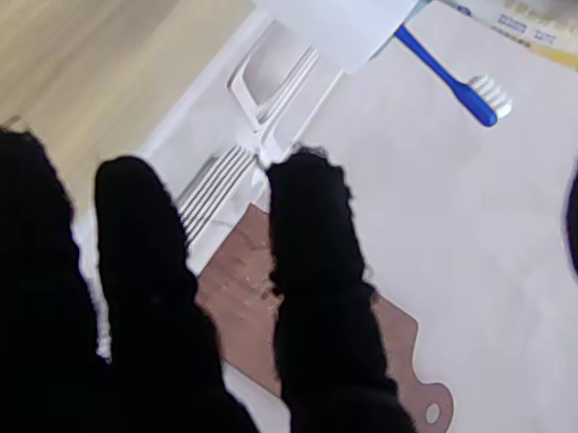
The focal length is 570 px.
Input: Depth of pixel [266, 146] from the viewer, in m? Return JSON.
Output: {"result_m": 0.684}
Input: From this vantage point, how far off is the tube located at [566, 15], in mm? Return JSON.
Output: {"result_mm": 287}
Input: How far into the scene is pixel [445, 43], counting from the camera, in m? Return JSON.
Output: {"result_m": 0.851}
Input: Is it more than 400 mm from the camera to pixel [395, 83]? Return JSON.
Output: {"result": true}
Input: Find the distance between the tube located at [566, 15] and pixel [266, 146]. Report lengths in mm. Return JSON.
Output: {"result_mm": 430}
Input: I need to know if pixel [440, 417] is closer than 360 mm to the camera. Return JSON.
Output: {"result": false}
